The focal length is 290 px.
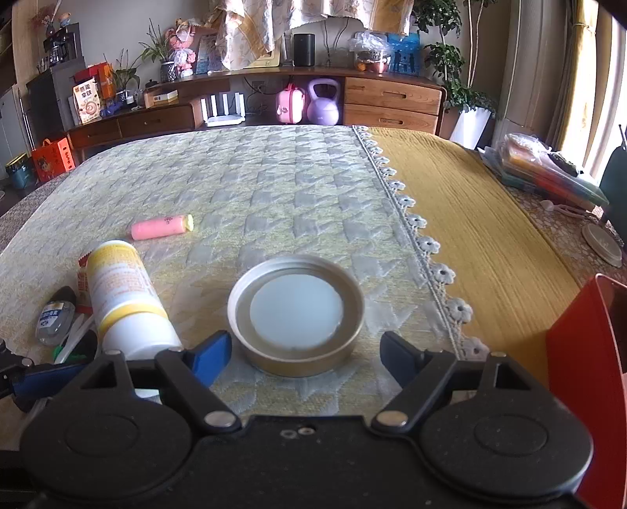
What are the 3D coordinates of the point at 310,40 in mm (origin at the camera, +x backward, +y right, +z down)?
(-1275, 16, -1274)

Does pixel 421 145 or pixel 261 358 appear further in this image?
pixel 421 145

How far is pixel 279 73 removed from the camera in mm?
1293

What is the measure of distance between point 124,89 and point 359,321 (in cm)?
230.5

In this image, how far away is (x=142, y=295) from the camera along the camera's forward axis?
14.1 centimetres

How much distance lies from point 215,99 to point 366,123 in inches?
35.45

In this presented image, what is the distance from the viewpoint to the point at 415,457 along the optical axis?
4.5cm

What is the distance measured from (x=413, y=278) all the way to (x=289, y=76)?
5.212 ft

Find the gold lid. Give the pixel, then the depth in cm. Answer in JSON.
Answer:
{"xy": [296, 313], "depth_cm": 16.2}

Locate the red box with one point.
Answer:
[588,352]

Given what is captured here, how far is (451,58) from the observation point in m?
1.120

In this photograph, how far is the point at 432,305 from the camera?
0.188 m

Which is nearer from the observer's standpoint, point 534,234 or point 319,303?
point 319,303

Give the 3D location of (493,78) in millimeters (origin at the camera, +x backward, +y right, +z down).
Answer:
(-1135, 1047, -1067)

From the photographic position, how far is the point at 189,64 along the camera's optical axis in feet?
4.624

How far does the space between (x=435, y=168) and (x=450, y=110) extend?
1.239 m

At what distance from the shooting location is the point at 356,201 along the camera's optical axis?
28.1 cm

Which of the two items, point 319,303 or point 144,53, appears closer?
point 319,303

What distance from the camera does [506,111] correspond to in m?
1.153
